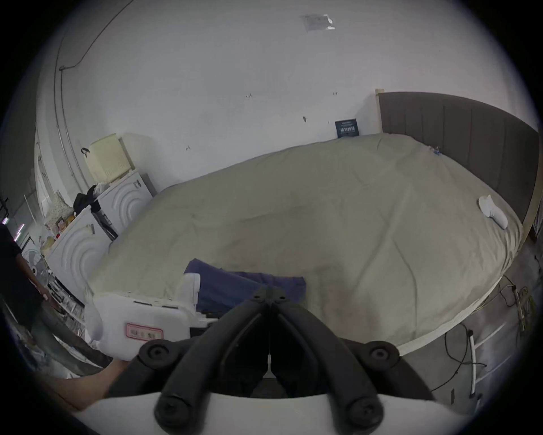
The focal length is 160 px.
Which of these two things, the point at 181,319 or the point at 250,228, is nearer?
the point at 181,319

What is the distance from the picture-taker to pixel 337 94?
0.873 meters

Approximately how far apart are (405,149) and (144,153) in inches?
79.94

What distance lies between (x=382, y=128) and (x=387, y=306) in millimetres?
1224

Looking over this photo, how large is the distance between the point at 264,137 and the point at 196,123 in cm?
57.5

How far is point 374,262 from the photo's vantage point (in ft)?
0.825

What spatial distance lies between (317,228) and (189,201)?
678 mm

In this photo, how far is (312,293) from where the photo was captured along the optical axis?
25.3 cm

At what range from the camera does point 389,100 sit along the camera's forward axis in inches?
25.72

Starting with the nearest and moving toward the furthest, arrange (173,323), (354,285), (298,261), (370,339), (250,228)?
(173,323)
(370,339)
(354,285)
(298,261)
(250,228)

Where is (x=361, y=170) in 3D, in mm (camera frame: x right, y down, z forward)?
(326, -173, 510)

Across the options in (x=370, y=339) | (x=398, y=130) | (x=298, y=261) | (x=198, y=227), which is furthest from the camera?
(x=398, y=130)

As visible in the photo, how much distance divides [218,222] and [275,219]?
199mm

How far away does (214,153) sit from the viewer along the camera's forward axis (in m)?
1.210

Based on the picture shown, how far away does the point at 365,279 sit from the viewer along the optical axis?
0.776 feet

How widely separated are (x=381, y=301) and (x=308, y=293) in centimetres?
12.8

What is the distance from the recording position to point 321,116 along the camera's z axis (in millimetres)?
992

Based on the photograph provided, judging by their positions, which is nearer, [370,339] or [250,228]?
[370,339]

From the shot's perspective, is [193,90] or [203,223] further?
[193,90]

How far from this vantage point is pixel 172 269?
15.57 inches

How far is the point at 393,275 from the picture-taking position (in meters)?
0.218

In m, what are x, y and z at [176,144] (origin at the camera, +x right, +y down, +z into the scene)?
(-0.839, -0.648, 1.166)

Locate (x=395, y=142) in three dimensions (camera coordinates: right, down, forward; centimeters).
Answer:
(64.9, -39.5, 61.8)
